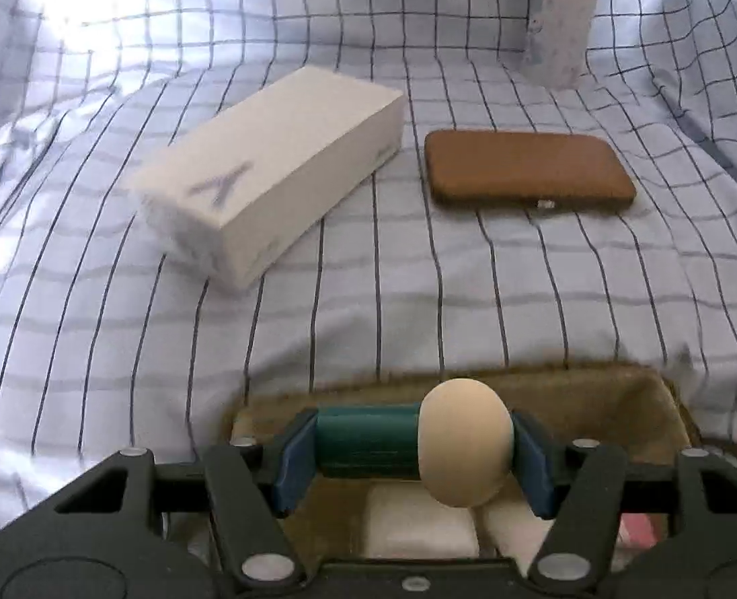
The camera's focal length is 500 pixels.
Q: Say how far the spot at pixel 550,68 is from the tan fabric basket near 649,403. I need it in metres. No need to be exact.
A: 0.35 metres.
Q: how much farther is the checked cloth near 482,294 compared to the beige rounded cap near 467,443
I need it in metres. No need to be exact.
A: 0.16 metres.
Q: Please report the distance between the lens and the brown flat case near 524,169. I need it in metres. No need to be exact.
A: 0.33 metres.
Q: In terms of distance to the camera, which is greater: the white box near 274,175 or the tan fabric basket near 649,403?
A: The white box.
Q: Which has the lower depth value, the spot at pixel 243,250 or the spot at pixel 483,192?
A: The spot at pixel 243,250.
